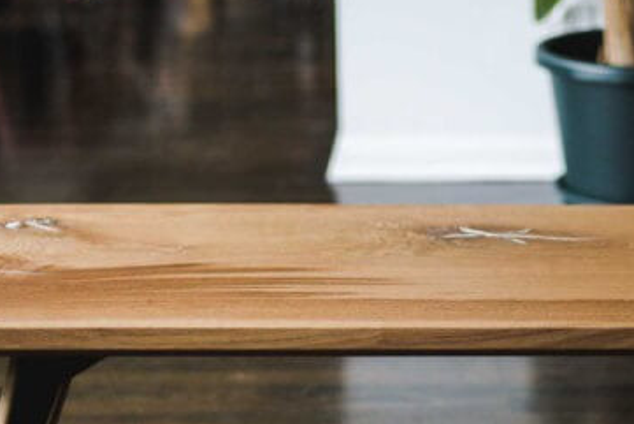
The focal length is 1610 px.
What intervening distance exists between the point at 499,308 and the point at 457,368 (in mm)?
931

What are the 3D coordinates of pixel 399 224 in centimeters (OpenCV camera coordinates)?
(10, 1, 192)

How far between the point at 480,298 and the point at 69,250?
1.60 ft

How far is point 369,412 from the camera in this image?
7.76 feet

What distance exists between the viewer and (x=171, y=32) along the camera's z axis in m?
5.10

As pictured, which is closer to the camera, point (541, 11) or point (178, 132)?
point (541, 11)

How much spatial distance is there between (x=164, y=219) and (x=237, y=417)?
510 millimetres

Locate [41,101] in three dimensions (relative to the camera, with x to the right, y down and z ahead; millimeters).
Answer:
(-721, -288, 4305)

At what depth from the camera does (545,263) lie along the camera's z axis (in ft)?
5.76

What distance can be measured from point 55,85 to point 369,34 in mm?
1298

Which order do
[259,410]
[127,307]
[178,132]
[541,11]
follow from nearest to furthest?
[127,307]
[259,410]
[541,11]
[178,132]

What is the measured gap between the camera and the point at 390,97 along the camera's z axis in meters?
3.53

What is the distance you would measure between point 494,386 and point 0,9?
3.42 m

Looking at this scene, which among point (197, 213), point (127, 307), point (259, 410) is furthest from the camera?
point (259, 410)

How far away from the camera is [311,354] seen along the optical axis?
63.5 inches

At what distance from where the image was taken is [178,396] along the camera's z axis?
2451 millimetres

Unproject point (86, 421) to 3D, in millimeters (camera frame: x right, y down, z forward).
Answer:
(-336, 306, 2368)

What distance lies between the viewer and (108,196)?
3.49m

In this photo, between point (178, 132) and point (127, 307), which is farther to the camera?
point (178, 132)

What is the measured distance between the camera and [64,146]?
153 inches

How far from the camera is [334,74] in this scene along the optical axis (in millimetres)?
4513

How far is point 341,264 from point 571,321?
31cm

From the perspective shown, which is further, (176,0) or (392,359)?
(176,0)
